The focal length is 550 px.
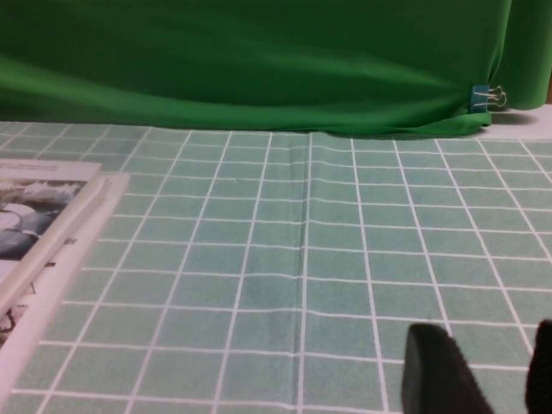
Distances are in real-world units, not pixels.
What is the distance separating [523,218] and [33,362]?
0.41 metres

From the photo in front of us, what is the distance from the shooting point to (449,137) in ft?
2.06

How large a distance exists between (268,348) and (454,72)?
40.5 cm

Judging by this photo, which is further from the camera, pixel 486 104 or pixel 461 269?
pixel 486 104

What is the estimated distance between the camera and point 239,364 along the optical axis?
1.107 feet

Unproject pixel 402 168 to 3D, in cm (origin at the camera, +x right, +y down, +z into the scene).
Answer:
(13.0, -3.9, 56.1)

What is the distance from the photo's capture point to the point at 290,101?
635mm

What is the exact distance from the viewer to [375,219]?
0.48m

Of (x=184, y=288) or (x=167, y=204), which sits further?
(x=167, y=204)

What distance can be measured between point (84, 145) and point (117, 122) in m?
0.06

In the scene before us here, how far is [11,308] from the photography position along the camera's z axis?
1.219 ft

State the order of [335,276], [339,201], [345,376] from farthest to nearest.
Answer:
1. [339,201]
2. [335,276]
3. [345,376]

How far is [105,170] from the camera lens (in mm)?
548

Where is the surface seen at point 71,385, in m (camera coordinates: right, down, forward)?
(-0.119, 0.104, 0.321)

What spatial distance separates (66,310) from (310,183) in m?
0.25

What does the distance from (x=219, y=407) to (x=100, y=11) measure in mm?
458

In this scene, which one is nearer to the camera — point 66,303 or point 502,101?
point 66,303

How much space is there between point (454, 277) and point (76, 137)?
0.43m

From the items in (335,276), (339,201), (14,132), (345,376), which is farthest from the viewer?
(14,132)

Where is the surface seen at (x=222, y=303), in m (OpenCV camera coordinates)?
(-0.038, 0.068, 0.385)

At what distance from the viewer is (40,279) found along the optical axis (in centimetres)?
40.0

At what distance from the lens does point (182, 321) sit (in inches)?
14.51

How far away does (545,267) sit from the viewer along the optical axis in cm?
42.6
